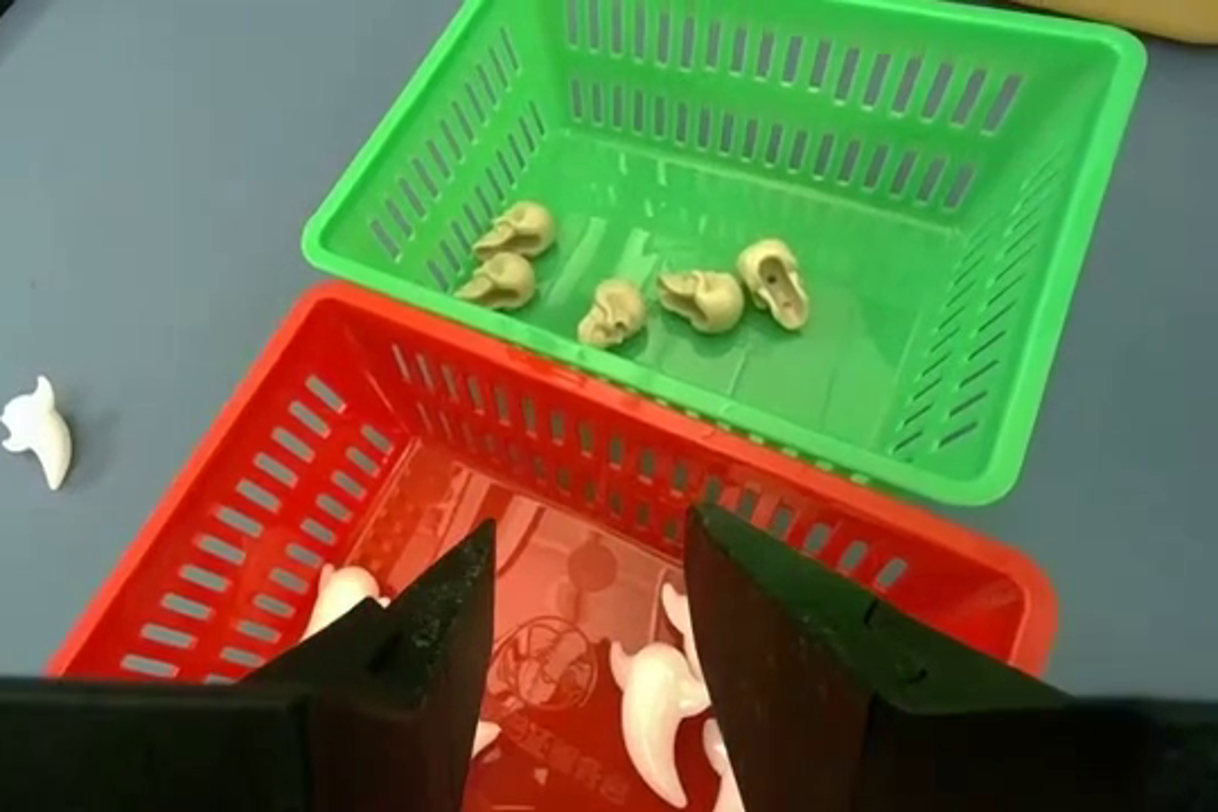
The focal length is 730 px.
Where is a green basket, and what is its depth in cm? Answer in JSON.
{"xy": [876, 131], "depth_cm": 19.3}
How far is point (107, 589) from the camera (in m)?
0.147
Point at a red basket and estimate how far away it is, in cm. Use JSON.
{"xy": [400, 429], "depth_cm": 20.4}
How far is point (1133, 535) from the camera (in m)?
0.168
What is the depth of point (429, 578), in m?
0.078
